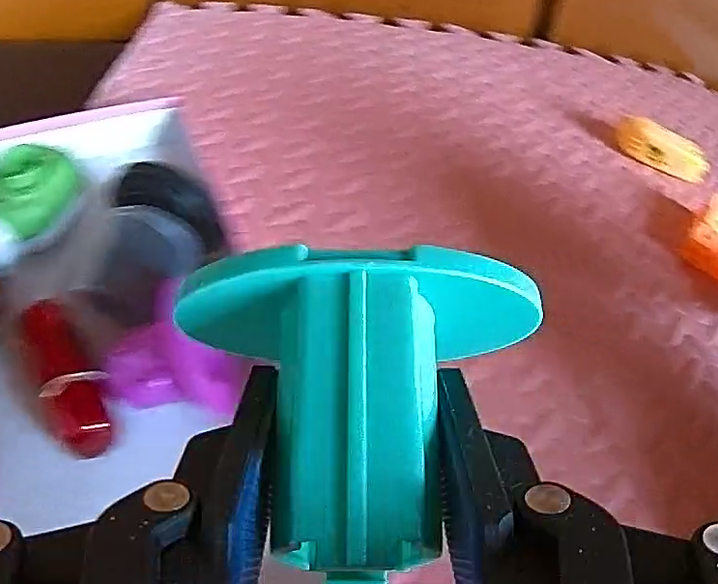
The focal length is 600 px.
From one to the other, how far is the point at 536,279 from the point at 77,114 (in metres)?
0.277

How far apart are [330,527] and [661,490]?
210mm

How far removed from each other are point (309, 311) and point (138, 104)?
0.894 ft

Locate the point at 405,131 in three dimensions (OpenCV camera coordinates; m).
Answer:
(0.031, -0.107, 0.390)

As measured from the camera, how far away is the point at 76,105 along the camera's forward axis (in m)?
0.412

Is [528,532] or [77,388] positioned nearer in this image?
[528,532]

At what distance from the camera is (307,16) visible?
1.640 feet

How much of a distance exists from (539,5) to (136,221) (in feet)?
1.497

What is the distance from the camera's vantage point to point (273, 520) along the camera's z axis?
0.296ft

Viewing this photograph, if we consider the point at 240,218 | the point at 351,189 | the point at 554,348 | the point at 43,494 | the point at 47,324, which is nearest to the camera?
the point at 43,494

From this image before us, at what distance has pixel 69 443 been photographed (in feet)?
0.642

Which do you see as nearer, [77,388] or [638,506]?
[77,388]

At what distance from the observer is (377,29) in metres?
0.497

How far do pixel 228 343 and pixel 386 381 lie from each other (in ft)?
0.136

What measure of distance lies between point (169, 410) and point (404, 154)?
0.737 feet

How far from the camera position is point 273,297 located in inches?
4.23

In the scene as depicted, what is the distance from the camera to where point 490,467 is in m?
0.084

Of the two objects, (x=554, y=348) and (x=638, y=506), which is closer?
(x=638, y=506)

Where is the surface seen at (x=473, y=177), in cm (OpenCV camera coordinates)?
(7.3, -7.1, 36.6)

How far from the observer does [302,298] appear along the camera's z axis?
102 mm

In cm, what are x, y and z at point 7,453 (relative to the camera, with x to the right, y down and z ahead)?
(-13.8, 6.8, 20.0)

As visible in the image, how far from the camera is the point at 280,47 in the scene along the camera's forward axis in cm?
45.0

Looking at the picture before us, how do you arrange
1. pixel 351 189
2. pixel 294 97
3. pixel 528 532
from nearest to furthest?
pixel 528 532 < pixel 351 189 < pixel 294 97
